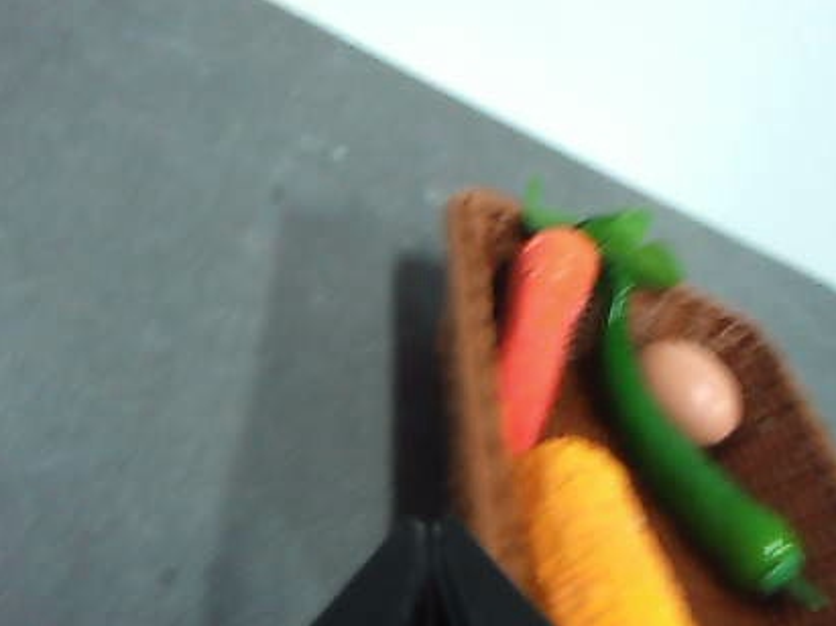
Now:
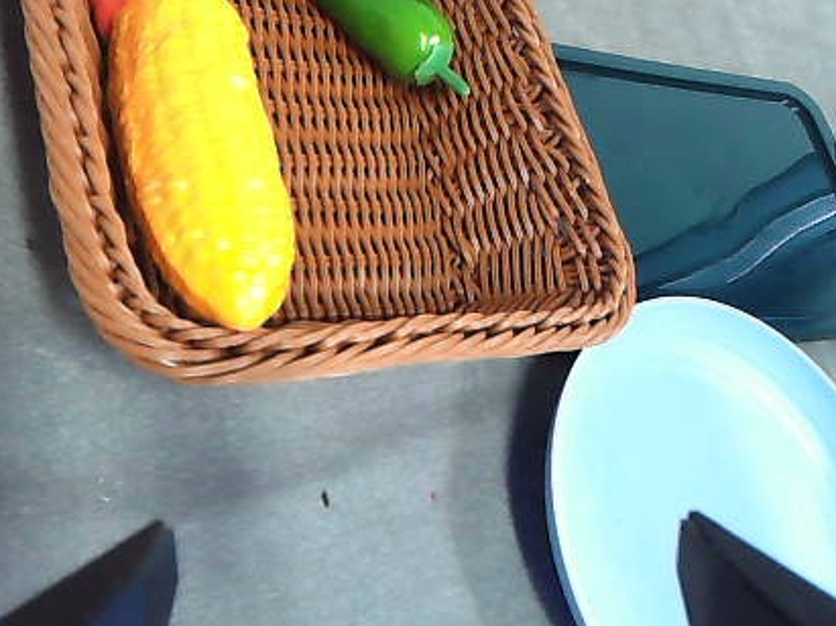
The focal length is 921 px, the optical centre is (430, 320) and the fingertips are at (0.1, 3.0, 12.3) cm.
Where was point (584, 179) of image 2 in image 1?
out of view
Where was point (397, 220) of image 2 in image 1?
out of view
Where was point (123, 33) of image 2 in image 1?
[526, 471]
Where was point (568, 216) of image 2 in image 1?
out of view
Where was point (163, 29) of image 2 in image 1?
[567, 472]
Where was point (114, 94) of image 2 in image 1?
[520, 514]
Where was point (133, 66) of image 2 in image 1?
[537, 496]
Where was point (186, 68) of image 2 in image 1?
[593, 501]
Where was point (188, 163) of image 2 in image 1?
[602, 576]
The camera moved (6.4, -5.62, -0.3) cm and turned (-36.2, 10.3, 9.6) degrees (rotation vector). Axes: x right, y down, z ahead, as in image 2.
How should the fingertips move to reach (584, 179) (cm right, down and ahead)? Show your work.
Match in image 1: out of view, so can't triangulate
Depth ≈ 35.5 cm
Right of the camera = (x - centre x) × depth / focal length = (584 - 430) × 35.5 / 921 = 5.9 cm
Down from the camera = (y - centre y) × depth / focal length = (179 - 320) × 35.5 / 921 = -5.4 cm
Offset = (right, down, depth) - fingertips = (5.9, -5.4, 35.5) - (0.1, 3.0, 12.3) = (5.8, -8.4, 23.2) cm
If I closed now, would that point be between the fingertips? no
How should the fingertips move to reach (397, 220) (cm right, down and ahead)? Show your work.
Match in image 1: out of view, so can't triangulate
Depth ≈ 36.6 cm
Right of the camera = (x - centre x) × depth / focal length = (397 - 430) × 36.6 / 921 = -1.3 cm
Down from the camera = (y - centre y) × depth / focal length = (220 - 320) × 36.6 / 921 = -4.0 cm
Offset = (right, down, depth) - fingertips = (-1.3, -4.0, 36.6) - (0.1, 3.0, 12.3) = (-1.4, -7.0, 24.3) cm
If I closed now, would that point be between the fingertips? no
